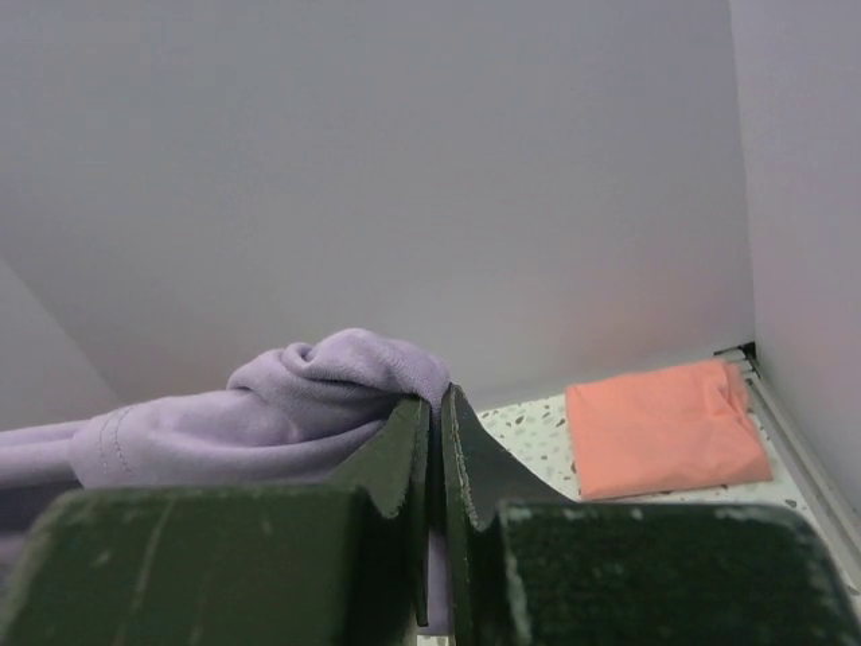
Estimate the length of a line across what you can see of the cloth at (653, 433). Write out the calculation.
Actual size ≈ 23.8 cm
Edge pixels: (574, 447), (749, 418)
Size in the image = √((749 - 574)² + (447 - 418)²) = 177 px
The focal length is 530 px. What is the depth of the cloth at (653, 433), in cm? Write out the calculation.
Depth = focal length × actual size / size in the image = 530 × 23.8 / 177 = 71.3 cm
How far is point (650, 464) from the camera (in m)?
0.70
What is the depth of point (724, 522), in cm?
3.2
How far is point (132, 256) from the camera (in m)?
0.88
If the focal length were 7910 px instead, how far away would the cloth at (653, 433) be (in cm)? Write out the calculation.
Depth = focal length × actual size / size in the image = 7910 × 23.8 / 177 = 1063.6 cm
